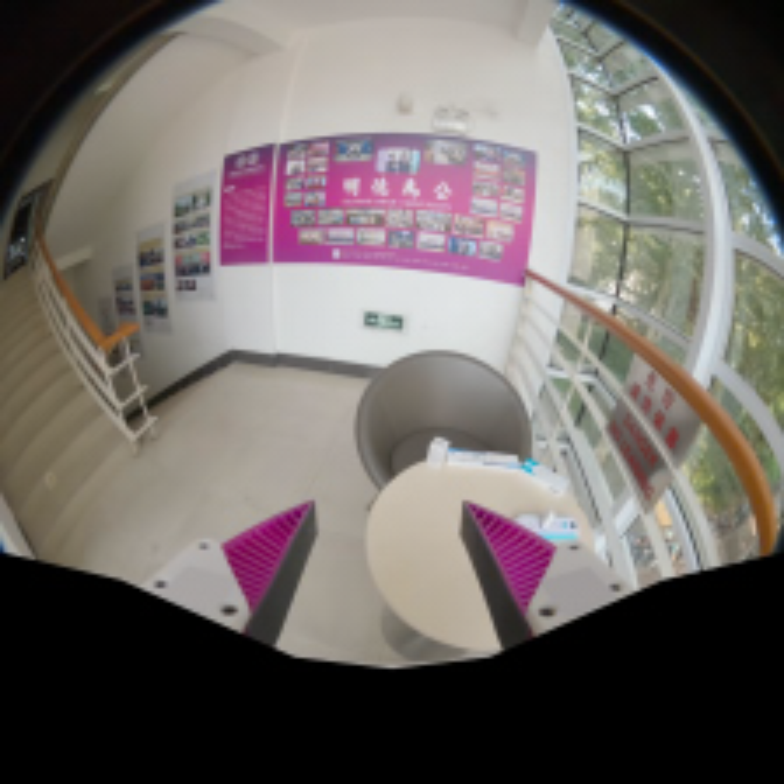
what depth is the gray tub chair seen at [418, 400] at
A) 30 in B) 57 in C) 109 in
B)

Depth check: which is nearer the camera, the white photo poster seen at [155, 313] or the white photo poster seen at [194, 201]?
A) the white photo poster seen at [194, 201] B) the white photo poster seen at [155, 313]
A)

